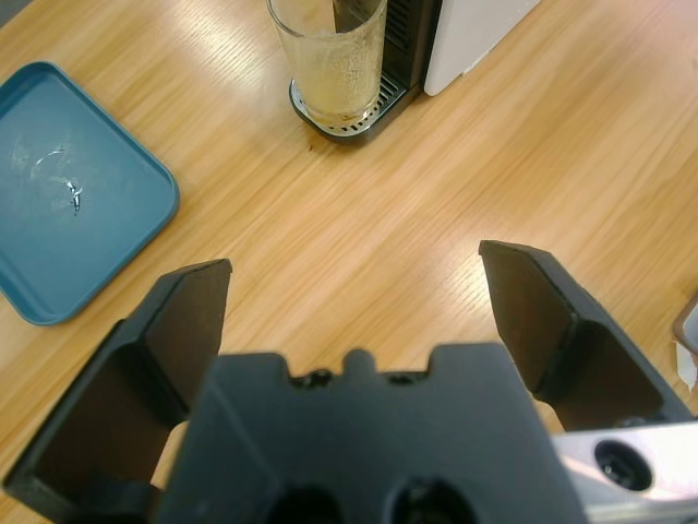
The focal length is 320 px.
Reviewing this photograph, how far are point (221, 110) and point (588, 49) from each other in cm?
34.8

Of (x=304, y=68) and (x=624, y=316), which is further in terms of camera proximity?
(x=624, y=316)

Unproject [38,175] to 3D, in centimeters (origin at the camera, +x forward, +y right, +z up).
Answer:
(29.0, -29.3, 9.9)

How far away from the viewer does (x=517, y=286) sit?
0.098 meters

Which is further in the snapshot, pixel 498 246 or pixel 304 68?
pixel 304 68

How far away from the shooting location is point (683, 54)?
295 mm

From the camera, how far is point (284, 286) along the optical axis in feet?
0.881

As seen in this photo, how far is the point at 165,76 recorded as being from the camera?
12.07 inches

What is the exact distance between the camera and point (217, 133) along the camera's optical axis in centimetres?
29.4

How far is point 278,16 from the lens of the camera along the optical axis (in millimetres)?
197

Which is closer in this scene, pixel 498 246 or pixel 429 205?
pixel 498 246

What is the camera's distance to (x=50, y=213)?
284 millimetres

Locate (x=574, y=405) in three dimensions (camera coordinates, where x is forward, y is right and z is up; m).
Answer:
(0.080, 0.054, -0.030)

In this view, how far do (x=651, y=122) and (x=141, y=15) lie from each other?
0.503 meters

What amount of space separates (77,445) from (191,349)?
0.113ft

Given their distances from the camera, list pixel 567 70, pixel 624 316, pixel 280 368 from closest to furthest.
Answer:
1. pixel 280 368
2. pixel 624 316
3. pixel 567 70

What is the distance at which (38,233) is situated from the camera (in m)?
0.281

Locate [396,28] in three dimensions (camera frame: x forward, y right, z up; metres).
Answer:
(0.231, 0.029, 0.182)

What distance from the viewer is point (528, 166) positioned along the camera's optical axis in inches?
11.02

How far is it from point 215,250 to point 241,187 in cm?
6.0

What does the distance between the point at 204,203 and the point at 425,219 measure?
0.193 m

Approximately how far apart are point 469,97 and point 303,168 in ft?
0.536

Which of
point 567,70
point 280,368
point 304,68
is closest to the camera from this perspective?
point 280,368
